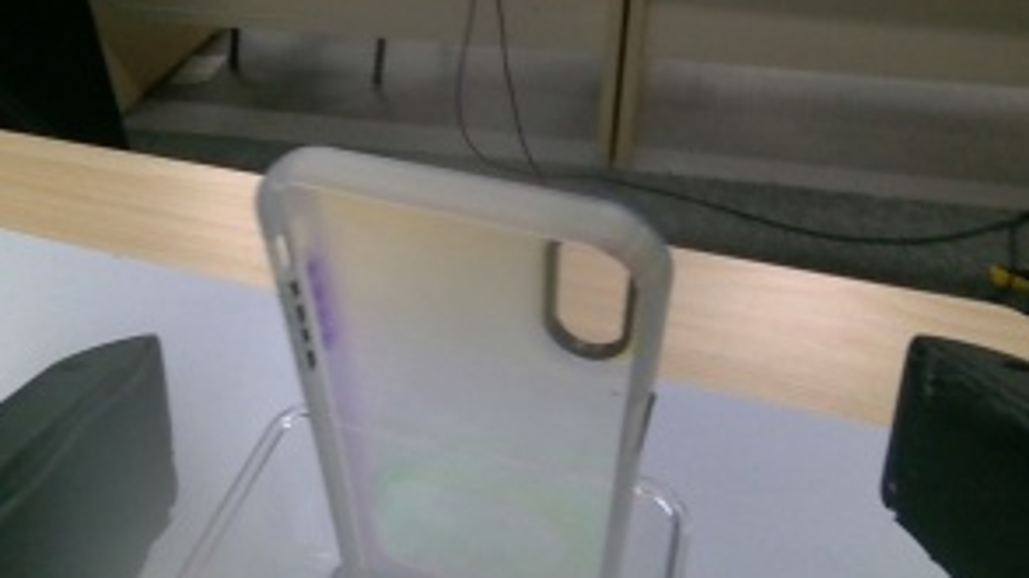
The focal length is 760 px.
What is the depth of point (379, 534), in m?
0.207
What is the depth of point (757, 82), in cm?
173.8
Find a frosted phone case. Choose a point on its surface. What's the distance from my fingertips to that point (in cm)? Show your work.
Where the fingertips would meet: at (517, 358), depth ≈ 11.2 cm
Frosted phone case: at (477, 408), depth ≈ 15.9 cm
Ahead = object depth - fingertip depth = 15.9 - 11.2 = 4.7 cm
Right of the fingertips ≈ -0.5 cm
Down from the fingertips ≈ 1.3 cm
Straight-line distance = √(ahead² + right² + down²) = √(4.7² + (-0.5)² + 1.3²) = 4.9 cm
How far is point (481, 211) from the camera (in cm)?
12.2
